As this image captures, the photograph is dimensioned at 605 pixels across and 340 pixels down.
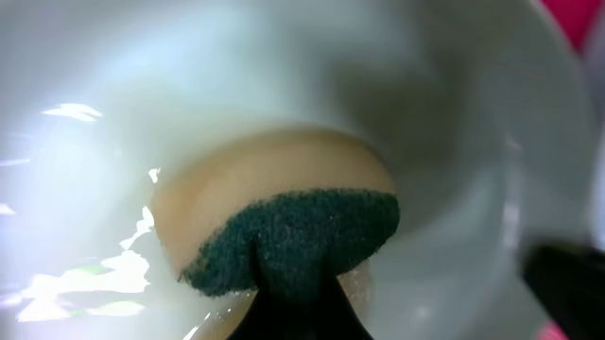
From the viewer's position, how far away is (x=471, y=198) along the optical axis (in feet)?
0.342

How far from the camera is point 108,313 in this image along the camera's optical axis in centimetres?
8.9

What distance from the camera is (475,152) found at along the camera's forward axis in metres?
0.098

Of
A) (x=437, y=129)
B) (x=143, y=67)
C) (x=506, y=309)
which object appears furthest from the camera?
(x=506, y=309)

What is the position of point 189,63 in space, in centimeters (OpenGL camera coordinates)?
(-2.6, 2.5, -7.0)

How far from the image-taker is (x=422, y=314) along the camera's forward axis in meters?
0.117

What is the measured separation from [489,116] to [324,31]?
2.29 inches

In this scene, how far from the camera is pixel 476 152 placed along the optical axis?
0.098 meters

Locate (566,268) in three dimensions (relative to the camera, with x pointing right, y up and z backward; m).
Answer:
(0.087, -0.032, -0.100)

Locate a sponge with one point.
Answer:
[283,222]

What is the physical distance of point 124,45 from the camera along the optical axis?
0.213 ft

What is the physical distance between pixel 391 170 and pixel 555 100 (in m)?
0.054

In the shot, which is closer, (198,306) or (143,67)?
(143,67)

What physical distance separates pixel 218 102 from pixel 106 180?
1.37 inches

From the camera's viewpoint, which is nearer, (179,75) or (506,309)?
(179,75)

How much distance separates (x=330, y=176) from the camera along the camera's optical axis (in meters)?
0.088

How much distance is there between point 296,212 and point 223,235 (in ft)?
0.067

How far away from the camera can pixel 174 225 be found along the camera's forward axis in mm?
87
